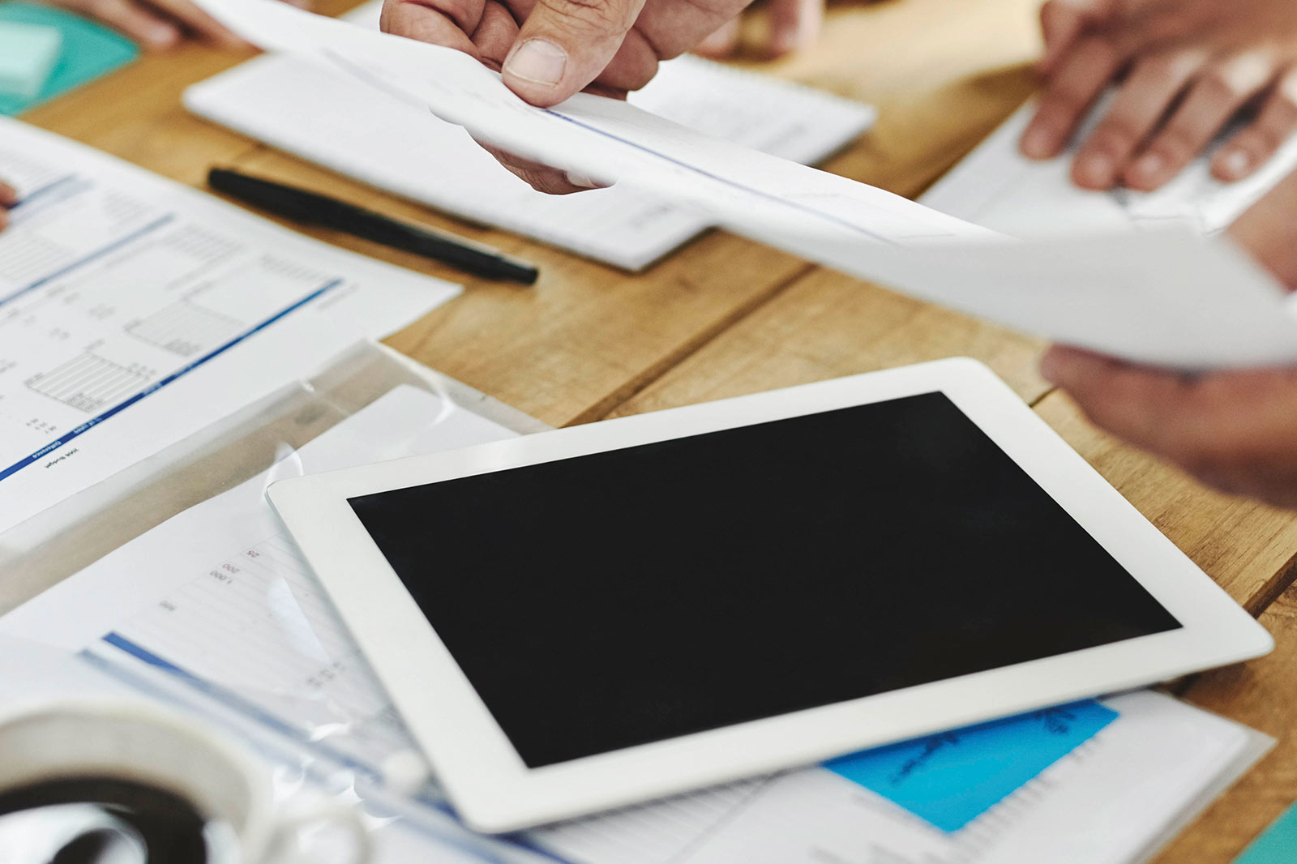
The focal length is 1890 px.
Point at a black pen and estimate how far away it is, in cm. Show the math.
Position in the image: (371, 226)
Endpoints: (207, 174), (537, 275)
Size in the image = √((537 - 207)² + (275 - 174)²) = 345 px
Physical size ≈ 13.4 cm
Depth = focal length · physical size / size in the image = 1890 · 13.4 / 345 = 73.4 cm
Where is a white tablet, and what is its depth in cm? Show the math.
Position in the image: (743, 585)
Endpoints: (339, 609), (1187, 562)
Size in the image = √((1187 - 339)² + (609 - 562)²) = 849 px
Physical size ≈ 23.8 cm
Depth = focal length · physical size / size in the image = 1890 · 23.8 / 849 = 53.0 cm
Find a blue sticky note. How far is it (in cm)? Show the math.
Position in the image: (972, 762)
Endpoints: (829, 769), (1115, 717)
Size in the image = √((1115 - 829)² + (769 - 717)²) = 291 px
Physical size ≈ 7.6 cm
Depth = focal length · physical size / size in the image = 1890 · 7.6 / 291 = 49.4 cm
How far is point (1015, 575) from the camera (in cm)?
53.8
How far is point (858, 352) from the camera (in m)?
0.686
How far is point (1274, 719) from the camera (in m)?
0.521
